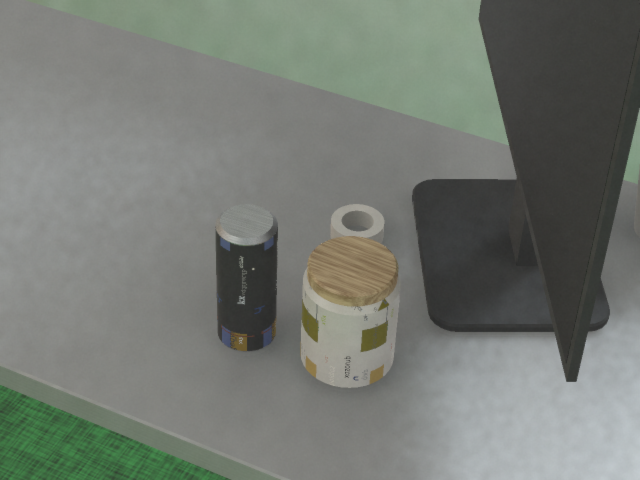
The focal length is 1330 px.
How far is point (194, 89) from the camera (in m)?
1.508
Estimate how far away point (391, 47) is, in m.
1.820
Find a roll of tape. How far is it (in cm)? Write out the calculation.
Pixel: (359, 219)
Opposite edges: (331, 219), (383, 225)
Size in the image = sqrt((383 - 331)^2 + (225 - 219)^2) = 52 px
Real size: about 5.2 cm
Depth = focal length * real size / size in the image = 1330 * 5.2 / 52 = 133.0 cm
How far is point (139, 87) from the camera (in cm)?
150.7
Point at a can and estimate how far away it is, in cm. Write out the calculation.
Pixel: (246, 277)
Opposite edges: (216, 278), (276, 278)
Size in the image = 276 - 216 = 60 px
Real size: about 5.2 cm
Depth = focal length * real size / size in the image = 1330 * 5.2 / 60 = 115.3 cm
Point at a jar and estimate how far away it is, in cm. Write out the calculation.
Pixel: (349, 311)
Opposite edges: (345, 387), (354, 236)
Size in the image = sqrt((354 - 345)^2 + (387 - 236)^2) = 151 px
Real size: about 13.1 cm
Depth = focal length * real size / size in the image = 1330 * 13.1 / 151 = 115.4 cm
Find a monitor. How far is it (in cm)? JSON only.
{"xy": [560, 170], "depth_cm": 105.5}
